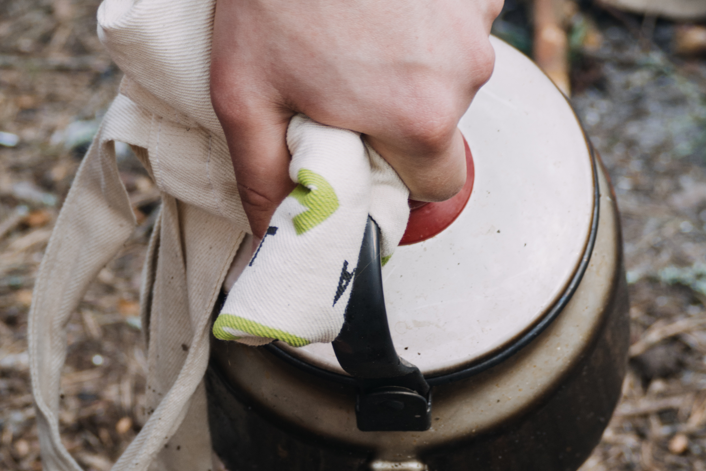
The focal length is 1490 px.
> Depth reading at the metal kettle at (450, 346)?
54.7 cm.
